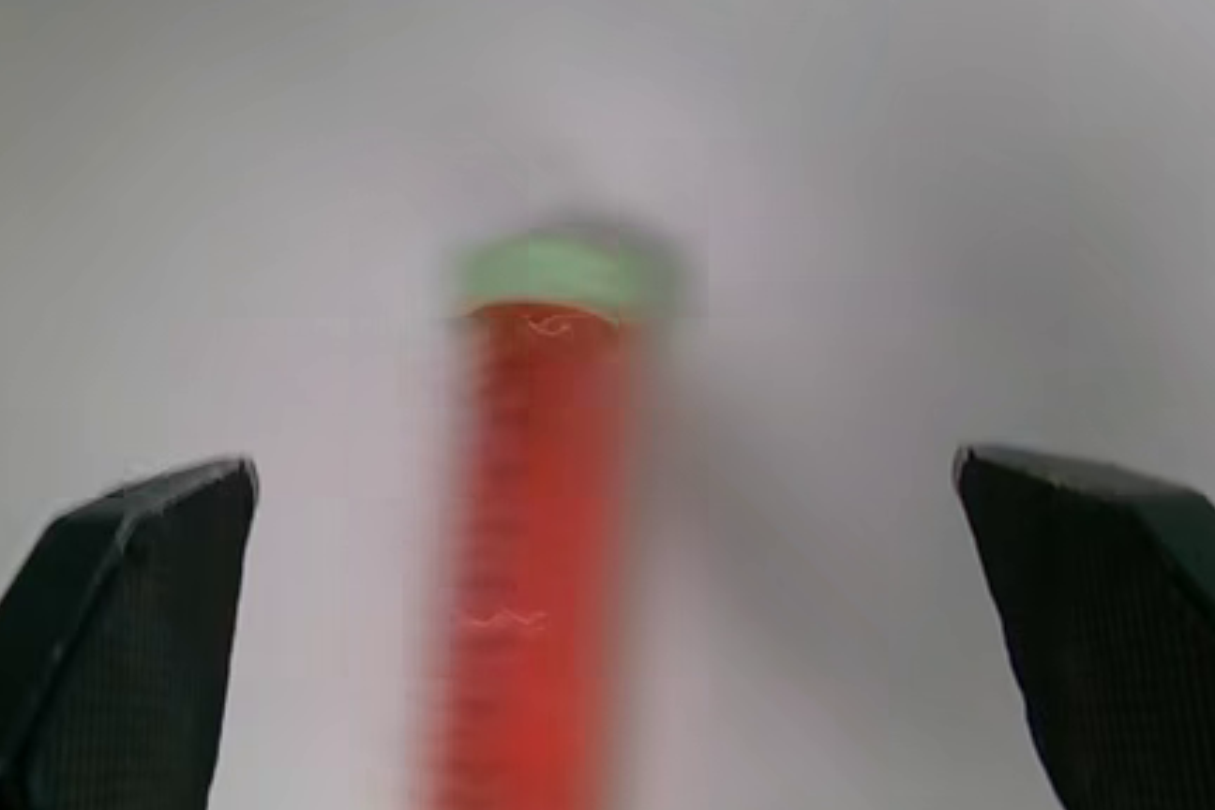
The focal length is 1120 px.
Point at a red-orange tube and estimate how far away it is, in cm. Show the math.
Location: (541, 575)
Endpoints: (458, 576), (618, 589)
Apparent span = √((618 − 458)² + (589 − 576)²) = 161 px
Actual span ≈ 2.7 cm
Depth = focal length × actual span / apparent span = 1120 × 2.7 / 161 = 18.8 cm
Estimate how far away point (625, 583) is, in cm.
18.8
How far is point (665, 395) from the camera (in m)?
0.194
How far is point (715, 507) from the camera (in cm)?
18.9
